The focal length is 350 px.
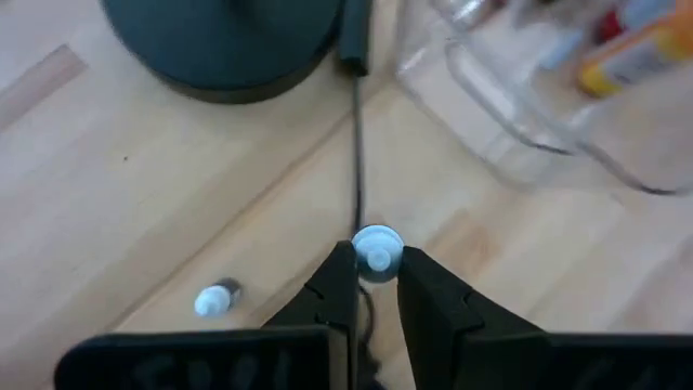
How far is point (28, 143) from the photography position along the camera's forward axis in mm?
232

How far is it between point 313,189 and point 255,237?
0.171ft

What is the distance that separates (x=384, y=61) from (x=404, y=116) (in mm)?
43

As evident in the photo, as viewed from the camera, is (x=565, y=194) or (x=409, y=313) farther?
(x=565, y=194)

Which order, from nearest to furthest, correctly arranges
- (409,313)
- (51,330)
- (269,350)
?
(269,350), (409,313), (51,330)

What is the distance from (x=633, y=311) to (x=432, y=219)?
168 mm

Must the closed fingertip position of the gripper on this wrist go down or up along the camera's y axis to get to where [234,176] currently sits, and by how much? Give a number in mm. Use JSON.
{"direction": "up", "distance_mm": 35}

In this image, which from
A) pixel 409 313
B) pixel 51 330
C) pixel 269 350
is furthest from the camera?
pixel 51 330

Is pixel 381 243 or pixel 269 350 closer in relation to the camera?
pixel 269 350

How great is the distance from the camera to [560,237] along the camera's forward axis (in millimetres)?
257

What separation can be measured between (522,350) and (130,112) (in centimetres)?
27.1

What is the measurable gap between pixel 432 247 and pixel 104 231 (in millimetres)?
224

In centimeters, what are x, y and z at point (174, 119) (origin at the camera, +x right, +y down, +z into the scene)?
(-12.0, -5.4, 24.0)

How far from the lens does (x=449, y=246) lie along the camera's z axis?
250 millimetres

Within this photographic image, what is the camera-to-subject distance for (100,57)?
0.24 metres

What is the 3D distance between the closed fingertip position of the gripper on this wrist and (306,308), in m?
0.05

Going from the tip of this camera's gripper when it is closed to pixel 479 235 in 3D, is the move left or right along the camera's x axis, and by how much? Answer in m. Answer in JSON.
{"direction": "right", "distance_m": 0.083}

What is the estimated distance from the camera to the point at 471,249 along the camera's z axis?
251 mm

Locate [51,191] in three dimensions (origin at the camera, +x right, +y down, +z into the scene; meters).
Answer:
(-0.199, -0.005, 0.231)

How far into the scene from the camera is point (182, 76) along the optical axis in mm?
220

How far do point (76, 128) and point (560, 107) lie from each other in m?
0.35

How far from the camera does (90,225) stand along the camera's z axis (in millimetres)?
231

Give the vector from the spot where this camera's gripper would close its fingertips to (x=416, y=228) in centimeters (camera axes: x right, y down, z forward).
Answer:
(3.7, 0.2, 13.9)

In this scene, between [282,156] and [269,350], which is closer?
[269,350]

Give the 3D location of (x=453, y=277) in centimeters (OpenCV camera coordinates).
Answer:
(2.4, 1.8, 8.1)

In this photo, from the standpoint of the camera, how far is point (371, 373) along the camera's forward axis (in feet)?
0.77

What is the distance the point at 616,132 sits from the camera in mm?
265
